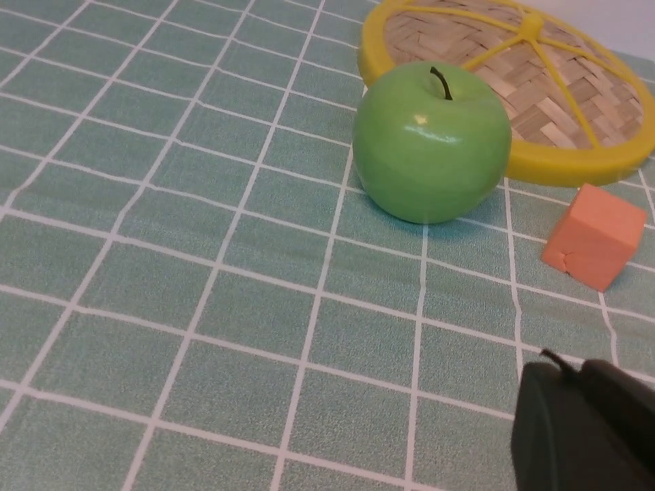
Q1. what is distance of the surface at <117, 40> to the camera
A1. 15.4 in, roughly.

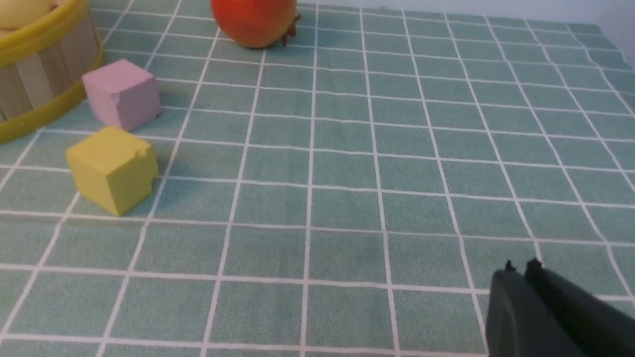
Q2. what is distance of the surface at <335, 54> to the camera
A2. 18.2 in, roughly.

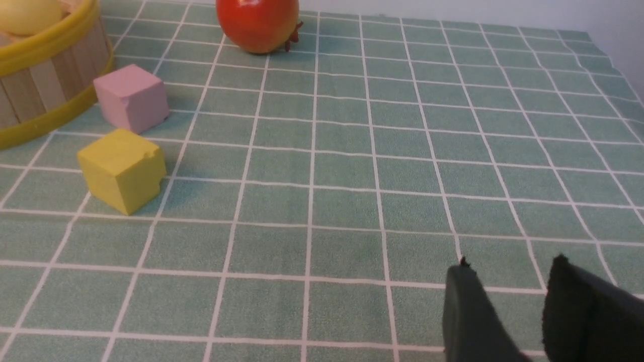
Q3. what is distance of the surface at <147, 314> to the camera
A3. 9.4 in, roughly.

